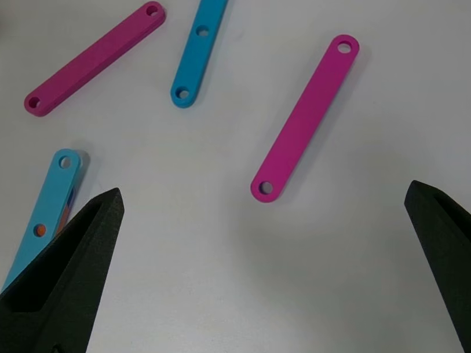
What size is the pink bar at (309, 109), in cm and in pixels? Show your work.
Physical size ≈ 13.0 cm
Edges: (259, 201), (351, 36)
Apparent size = √((351 - 259)² + (201 - 36)²) = 189 px
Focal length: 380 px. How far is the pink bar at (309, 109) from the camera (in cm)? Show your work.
Distance from the camera = focal length · physical size / apparent size = 380 · 13.0 / 189 = 26.1 cm
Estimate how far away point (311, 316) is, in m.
0.238
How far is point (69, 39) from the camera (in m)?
0.294
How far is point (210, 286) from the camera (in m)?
0.248
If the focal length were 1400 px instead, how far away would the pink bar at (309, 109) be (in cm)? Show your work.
Distance from the camera = focal length · physical size / apparent size = 1400 · 13.0 / 189 = 96.3 cm
